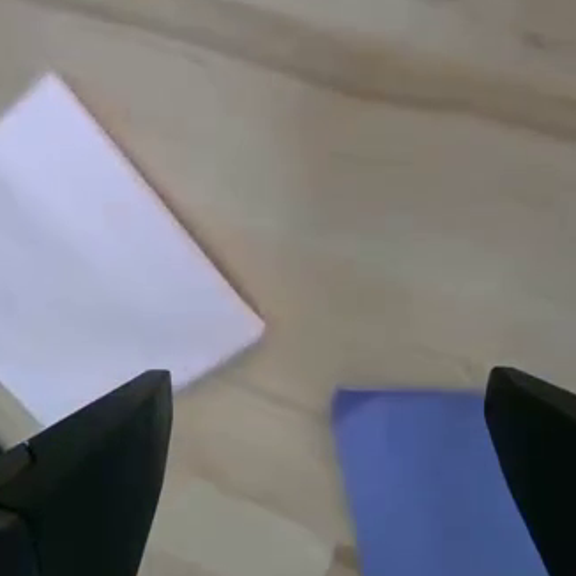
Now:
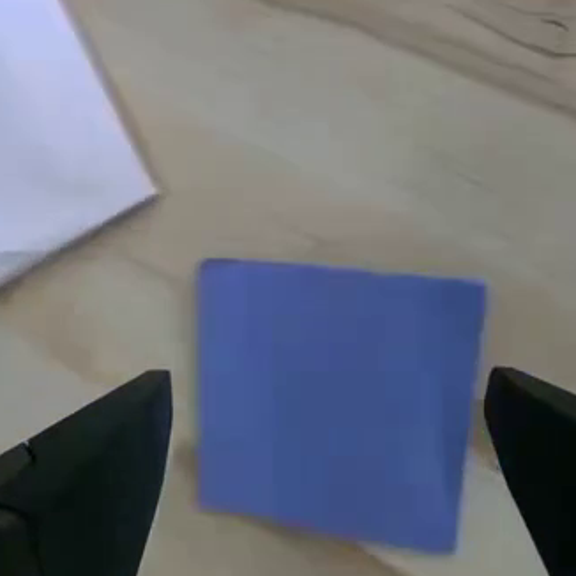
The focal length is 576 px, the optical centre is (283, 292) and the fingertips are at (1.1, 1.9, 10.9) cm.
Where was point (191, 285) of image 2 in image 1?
[327, 416]
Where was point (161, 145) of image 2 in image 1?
[258, 275]
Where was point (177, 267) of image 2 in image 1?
[306, 395]
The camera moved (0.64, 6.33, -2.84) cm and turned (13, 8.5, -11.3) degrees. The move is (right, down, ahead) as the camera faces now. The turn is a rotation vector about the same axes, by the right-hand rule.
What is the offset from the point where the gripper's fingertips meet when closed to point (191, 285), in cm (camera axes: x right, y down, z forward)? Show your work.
Match in image 1: (327, 416)
Lens distortion: small
Without the rotation = (327, 416) rotated by (-13, -8.5, 11.3) degrees = (201, 561)
Disparity in y = 561 - 285 = 276 px
Pixels from centre = 561 - 292 = 269 px
Depth = (focal length * move down - pixels from centre * move ahead) / disparity = (576 * 6.33 - 269 * (-2.84)) / 276 = (3646.08 - (-763.96)) / 276 = 4410.04 / 276 = 16.0 cm
Right of the camera = (x - centre x) * depth / focal length = (191 - 283) * 16.0 / 576 = -2.6 cm
Down from the camera = (y - centre y) * depth / focal length = (285 - 292) * 16.0 / 576 = -0.2 cm
Offset = (right, down, depth) - fingertips = (-2.6, -0.2, 16.0) - (1.1, 1.9, 10.9) = (-3.7, -2.1, 5.1) cm
Would closing now pinch that exact spot? no
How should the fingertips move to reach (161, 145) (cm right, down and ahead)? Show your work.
Match in image 1: (258, 275)
Lens distortion: small
Without the rotation = (258, 275) rotated by (-13, -8.5, 11.3) degrees = (161, 394)
Disparity in y = 394 - 145 = 249 px
Pixels from centre = 394 - 292 = 102 px
Depth = (focal length * move down - pixels from centre * move ahead) / disparity = (576 * 6.33 - 102 * (-2.84)) / 249 = (3646.08 - (-289.68)) / 249 = 3935.76 / 249 = 15.8 cm
Right of the camera = (x - centre x) * depth / focal length = (161 - 283) * 15.8 / 576 = -3.3 cm
Down from the camera = (y - centre y) * depth / focal length = (145 - 292) * 15.8 / 576 = -4.0 cm
Offset = (right, down, depth) - fingertips = (-3.3, -4.0, 15.8) - (1.1, 1.9, 10.9) = (-4.4, -5.9, 4.9) cm
Would closing now pinch that exact spot? no
